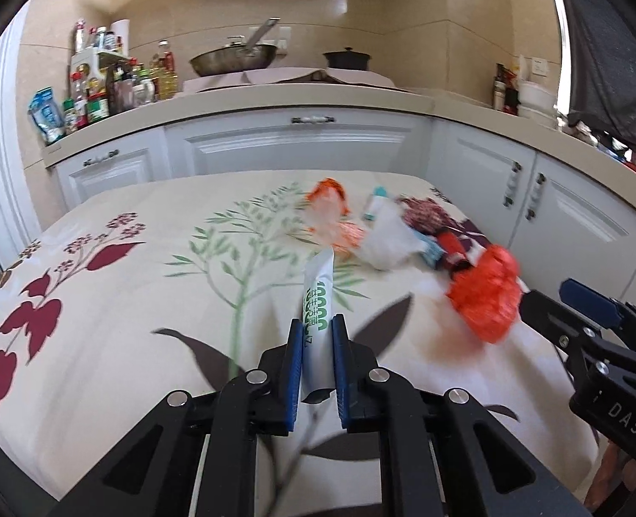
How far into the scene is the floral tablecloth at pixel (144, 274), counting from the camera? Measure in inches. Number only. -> 8.2
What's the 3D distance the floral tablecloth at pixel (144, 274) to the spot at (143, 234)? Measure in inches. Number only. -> 3.7
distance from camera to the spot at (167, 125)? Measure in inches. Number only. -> 20.1
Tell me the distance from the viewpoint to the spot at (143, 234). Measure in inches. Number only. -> 10.7
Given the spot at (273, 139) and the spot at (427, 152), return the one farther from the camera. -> spot at (427, 152)
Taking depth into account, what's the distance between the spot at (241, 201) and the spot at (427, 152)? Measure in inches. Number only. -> 27.9
